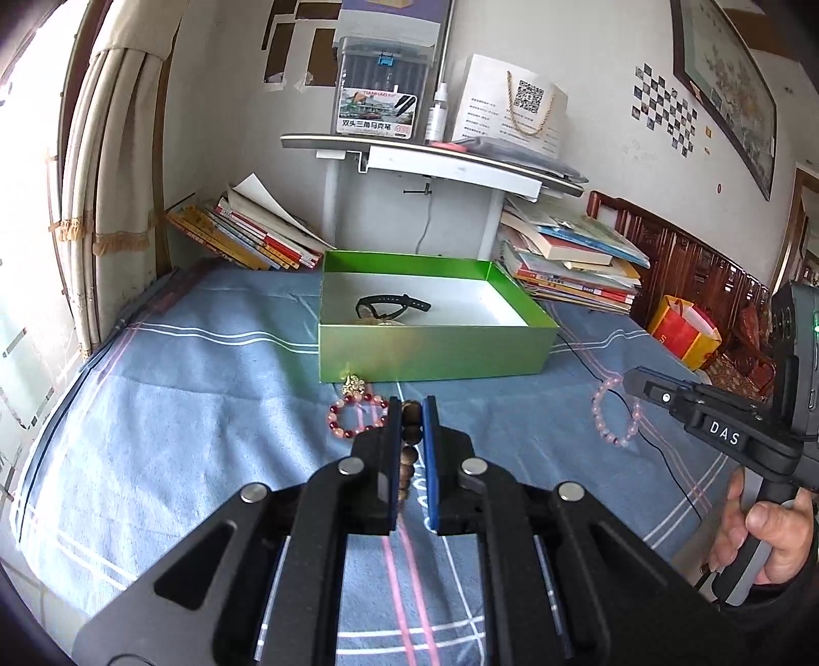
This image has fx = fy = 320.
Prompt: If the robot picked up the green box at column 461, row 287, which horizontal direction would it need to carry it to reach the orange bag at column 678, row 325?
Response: right

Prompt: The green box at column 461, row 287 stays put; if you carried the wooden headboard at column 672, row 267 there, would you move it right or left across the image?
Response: left

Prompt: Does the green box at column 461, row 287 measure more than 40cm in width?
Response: no

